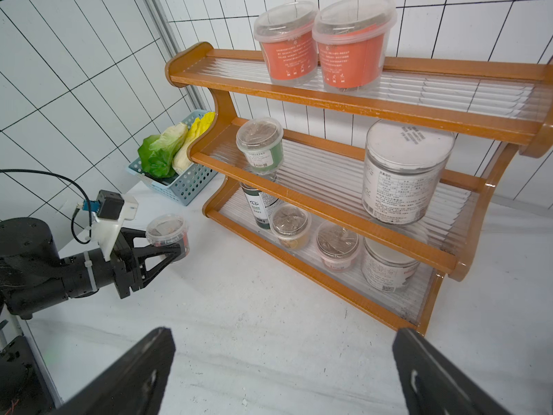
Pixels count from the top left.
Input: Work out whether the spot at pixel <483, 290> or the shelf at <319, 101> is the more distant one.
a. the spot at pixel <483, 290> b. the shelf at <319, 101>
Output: a
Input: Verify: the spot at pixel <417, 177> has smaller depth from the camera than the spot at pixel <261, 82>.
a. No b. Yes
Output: b
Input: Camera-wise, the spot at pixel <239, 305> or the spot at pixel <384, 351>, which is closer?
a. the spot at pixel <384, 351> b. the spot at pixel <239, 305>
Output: a
